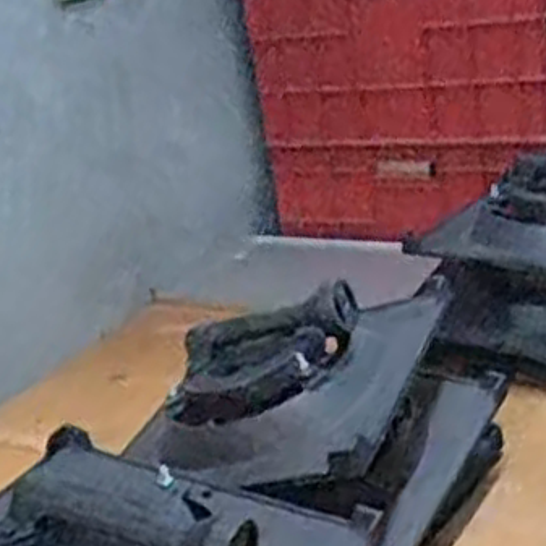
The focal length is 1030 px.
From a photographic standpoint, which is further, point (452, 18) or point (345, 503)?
point (452, 18)

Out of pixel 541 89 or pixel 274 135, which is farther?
pixel 274 135

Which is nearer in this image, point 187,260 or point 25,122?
point 25,122

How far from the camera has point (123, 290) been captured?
1581 mm

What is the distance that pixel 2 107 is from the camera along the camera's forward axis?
141.3 cm

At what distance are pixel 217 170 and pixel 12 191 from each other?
16.58 inches

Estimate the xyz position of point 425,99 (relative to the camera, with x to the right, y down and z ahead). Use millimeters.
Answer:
(246, -281, 1650)

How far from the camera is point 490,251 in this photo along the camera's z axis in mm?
1187

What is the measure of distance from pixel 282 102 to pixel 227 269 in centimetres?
30.5

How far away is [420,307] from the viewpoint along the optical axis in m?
1.018

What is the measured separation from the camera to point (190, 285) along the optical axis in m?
1.673

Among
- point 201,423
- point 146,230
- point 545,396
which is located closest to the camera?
point 201,423

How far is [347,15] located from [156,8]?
30.6 centimetres

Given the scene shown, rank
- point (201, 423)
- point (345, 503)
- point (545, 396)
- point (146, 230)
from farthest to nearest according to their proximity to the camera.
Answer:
1. point (146, 230)
2. point (545, 396)
3. point (201, 423)
4. point (345, 503)

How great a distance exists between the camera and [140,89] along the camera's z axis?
1.632 meters

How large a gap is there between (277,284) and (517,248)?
64.9cm

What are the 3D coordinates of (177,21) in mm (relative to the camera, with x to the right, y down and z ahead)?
(-156, -409, 1678)

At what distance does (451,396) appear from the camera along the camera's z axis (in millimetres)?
1039

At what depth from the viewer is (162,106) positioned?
167.5 centimetres

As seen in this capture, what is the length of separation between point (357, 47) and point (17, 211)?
60.4 centimetres

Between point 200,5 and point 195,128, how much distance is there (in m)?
0.204

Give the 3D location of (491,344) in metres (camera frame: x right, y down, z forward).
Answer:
(0.259, 0.084, 1.215)

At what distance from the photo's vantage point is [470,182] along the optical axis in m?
1.666
